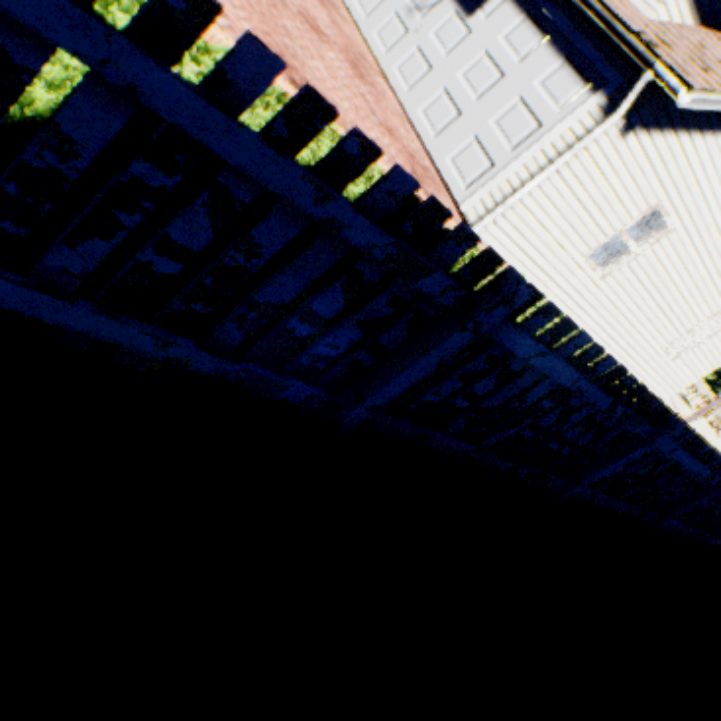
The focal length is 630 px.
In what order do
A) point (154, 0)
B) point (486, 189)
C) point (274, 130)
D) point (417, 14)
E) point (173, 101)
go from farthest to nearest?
1. point (417, 14)
2. point (486, 189)
3. point (274, 130)
4. point (173, 101)
5. point (154, 0)

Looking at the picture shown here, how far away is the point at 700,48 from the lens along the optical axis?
855cm

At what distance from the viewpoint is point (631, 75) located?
853cm

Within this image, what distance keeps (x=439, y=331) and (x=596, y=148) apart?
7.24m

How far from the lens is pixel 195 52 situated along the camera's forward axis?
551 centimetres

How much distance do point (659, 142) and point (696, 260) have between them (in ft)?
12.1

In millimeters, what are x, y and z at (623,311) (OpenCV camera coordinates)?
(5446, -1025, 12308)

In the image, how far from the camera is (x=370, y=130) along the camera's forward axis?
8.71 metres

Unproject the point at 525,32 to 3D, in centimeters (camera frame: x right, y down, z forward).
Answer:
(281, -552, 1022)

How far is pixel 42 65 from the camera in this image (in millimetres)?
1560

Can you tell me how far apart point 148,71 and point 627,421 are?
12.2 feet

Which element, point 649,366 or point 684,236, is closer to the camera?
point 684,236

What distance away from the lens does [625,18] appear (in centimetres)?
870

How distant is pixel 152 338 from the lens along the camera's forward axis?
2.31m

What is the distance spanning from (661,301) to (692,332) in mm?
2315

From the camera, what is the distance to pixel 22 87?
159cm

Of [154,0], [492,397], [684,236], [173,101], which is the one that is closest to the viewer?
[154,0]

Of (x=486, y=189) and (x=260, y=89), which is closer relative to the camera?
(x=260, y=89)

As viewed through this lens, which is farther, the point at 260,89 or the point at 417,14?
the point at 417,14

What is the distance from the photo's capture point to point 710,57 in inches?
330

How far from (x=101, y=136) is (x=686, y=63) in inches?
349

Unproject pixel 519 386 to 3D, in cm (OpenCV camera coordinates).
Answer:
(91, 14, 343)

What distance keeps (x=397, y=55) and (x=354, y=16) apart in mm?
2204
